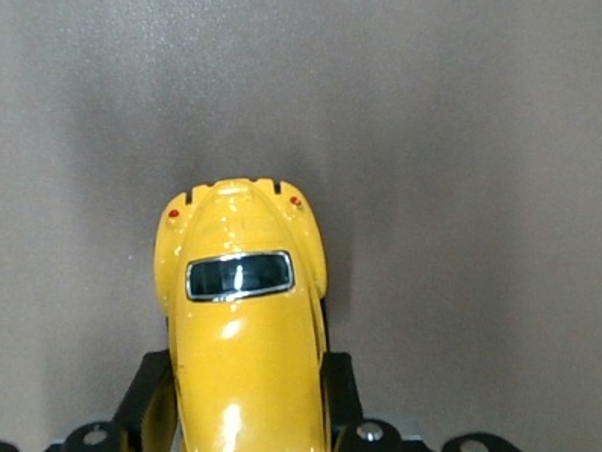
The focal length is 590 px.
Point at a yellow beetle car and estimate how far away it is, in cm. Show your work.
Pixel: (241, 276)
Edges: (170, 354), (323, 352)
Size in the image = √((323 - 170)² + (354 - 352)²) = 153 px
Real size ≈ 3.8 cm
Depth = focal length × real size / size in the image = 590 × 3.8 / 153 = 14.7 cm
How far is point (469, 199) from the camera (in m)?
0.177
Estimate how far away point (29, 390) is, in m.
0.175
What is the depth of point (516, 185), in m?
0.177
